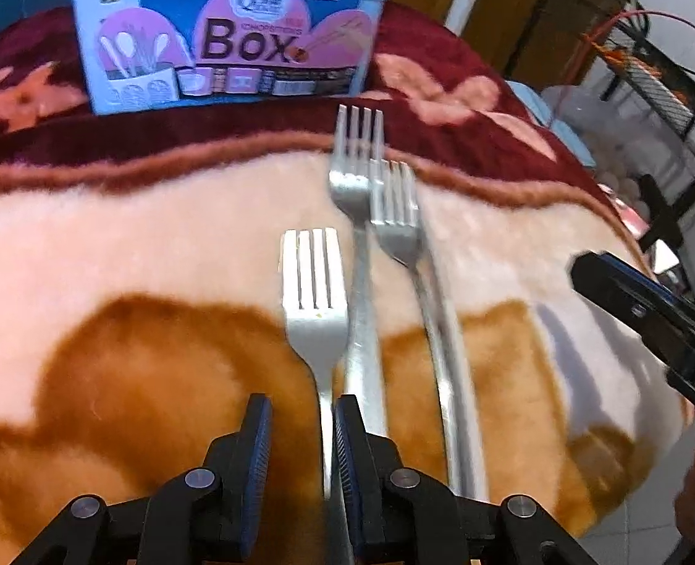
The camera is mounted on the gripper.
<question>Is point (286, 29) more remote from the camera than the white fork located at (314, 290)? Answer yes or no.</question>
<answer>yes</answer>
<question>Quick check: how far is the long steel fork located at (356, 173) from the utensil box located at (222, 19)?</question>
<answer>0.112 m</answer>
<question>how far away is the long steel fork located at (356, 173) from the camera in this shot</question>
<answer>0.188 m</answer>
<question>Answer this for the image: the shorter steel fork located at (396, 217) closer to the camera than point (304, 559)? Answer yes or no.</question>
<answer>no</answer>
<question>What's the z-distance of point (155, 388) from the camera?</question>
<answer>0.115 m</answer>
